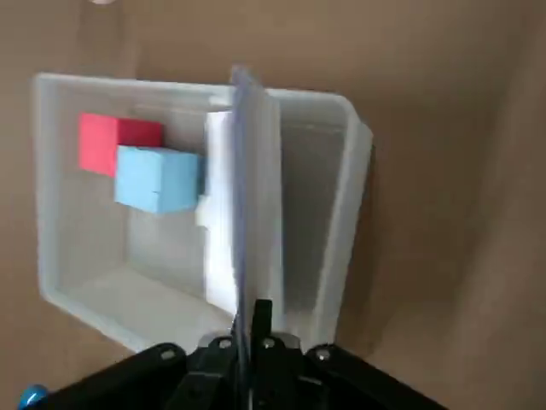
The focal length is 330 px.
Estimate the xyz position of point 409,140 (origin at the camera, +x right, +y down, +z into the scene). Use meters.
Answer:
(0.110, -0.056, 0.268)

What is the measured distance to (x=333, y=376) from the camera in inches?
3.67

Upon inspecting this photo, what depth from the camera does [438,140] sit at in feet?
0.846

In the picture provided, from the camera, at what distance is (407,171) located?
0.271m

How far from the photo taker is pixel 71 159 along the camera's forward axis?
0.364m

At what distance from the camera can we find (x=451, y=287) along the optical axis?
26.8 cm

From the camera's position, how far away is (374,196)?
0.286m

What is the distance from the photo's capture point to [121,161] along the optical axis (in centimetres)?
33.9

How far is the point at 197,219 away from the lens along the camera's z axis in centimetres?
38.0

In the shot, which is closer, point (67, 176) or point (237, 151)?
point (237, 151)

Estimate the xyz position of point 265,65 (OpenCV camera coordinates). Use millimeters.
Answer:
(-8, -138, 316)

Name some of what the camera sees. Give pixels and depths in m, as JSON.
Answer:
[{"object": "sheet", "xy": [252, 187], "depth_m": 0.120}]

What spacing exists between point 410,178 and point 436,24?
117mm

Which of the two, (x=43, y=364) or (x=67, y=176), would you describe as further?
(x=43, y=364)

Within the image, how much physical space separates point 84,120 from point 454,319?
16.07 inches

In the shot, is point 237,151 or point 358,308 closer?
point 237,151

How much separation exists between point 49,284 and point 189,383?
377mm

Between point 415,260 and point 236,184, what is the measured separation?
0.727 ft
